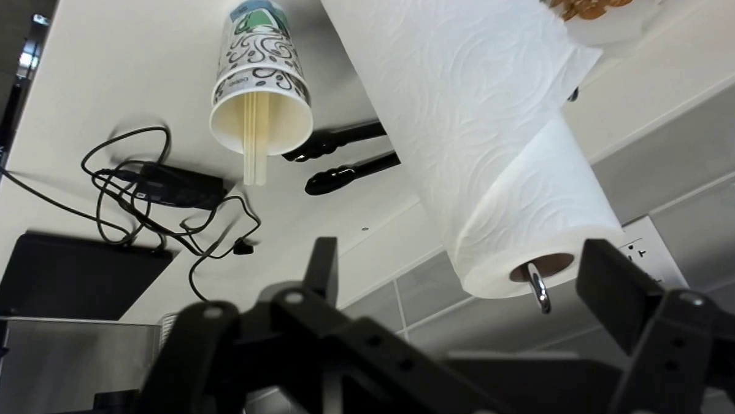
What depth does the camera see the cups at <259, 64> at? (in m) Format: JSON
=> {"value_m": 0.376}
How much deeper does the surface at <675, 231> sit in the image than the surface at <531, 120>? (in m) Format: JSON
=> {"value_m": 0.283}
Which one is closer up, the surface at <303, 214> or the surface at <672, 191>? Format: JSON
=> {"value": "surface at <672, 191>"}
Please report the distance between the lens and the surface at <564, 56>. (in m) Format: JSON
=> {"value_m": 0.254}
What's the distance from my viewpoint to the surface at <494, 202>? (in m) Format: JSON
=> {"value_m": 0.261}
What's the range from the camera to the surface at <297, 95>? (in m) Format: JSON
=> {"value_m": 0.381}
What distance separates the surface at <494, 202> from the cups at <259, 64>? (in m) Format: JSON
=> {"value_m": 0.230}
